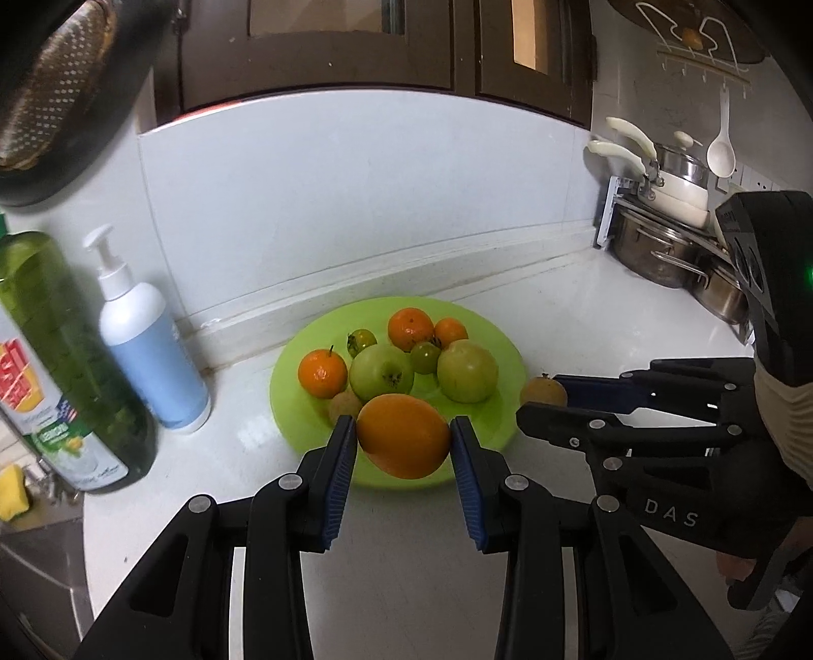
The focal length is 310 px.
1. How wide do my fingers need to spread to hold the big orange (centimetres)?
About 3.7cm, judging by the image.
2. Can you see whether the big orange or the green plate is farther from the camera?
The green plate is more distant.
